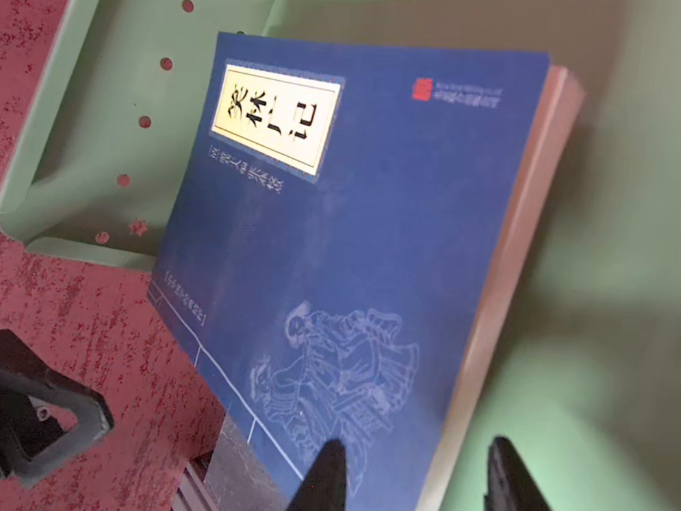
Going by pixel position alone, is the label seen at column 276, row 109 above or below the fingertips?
Above
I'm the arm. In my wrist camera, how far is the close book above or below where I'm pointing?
Up 3.6 centimetres
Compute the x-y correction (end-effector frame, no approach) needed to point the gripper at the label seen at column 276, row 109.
Left 5.4 centimetres; up 3.9 centimetres
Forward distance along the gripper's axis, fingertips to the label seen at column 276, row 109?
11.8 centimetres
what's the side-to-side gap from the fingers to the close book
Left 1.2 centimetres
